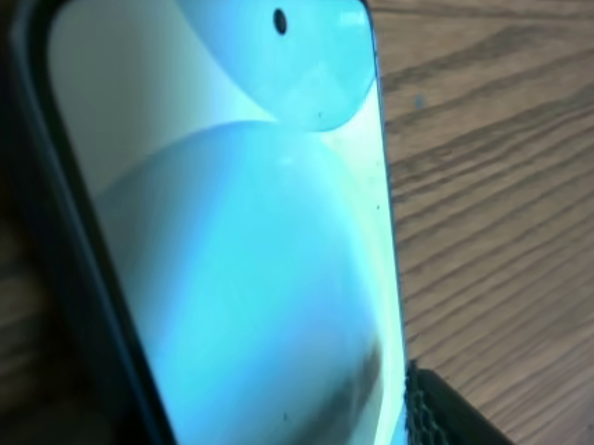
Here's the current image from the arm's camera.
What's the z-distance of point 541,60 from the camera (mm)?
Roughly 136 millimeters
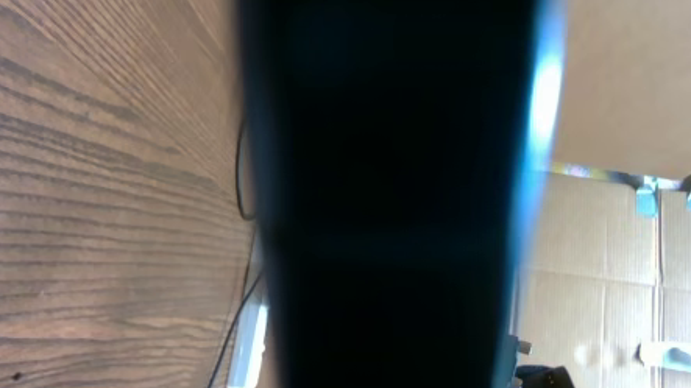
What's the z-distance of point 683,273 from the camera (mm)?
Roughly 1027 millimeters
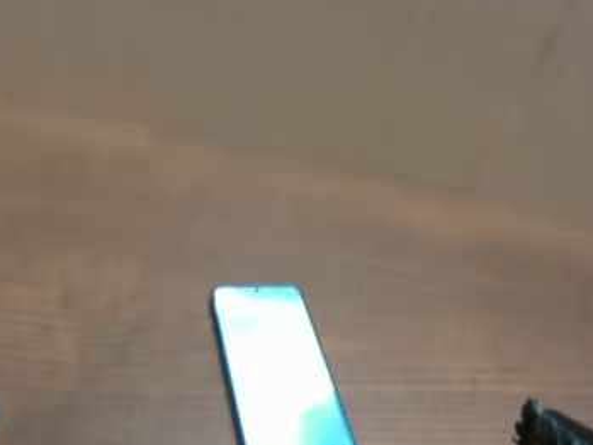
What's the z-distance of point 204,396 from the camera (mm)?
Roughly 366 millimeters
